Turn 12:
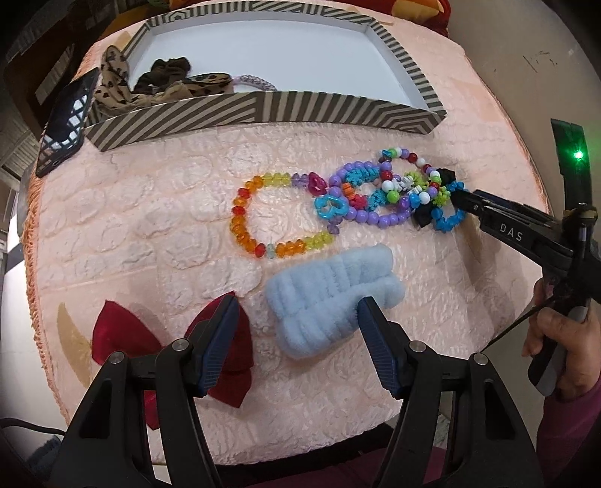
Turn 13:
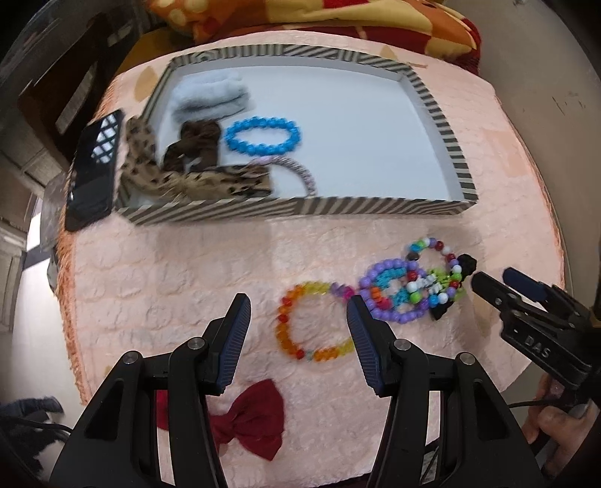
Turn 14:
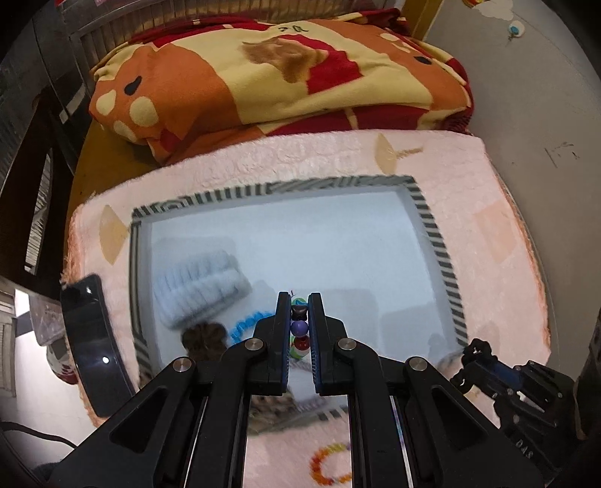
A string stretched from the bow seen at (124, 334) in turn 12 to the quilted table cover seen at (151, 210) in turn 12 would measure 8.6 cm.
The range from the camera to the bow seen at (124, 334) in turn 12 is 10.2 cm.
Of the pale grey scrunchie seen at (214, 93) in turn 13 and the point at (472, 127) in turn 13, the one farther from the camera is the point at (472, 127) in turn 13.
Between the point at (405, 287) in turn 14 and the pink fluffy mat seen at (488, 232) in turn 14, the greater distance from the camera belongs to the pink fluffy mat seen at (488, 232) in turn 14.
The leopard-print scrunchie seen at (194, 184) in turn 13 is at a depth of 16.3 cm.
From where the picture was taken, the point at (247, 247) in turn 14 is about 23.0 cm away.
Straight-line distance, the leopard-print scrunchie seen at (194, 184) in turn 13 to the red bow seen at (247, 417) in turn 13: 18.2 cm.
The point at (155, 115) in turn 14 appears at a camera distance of 17.2 cm.
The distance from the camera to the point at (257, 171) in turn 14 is 24.9 cm.
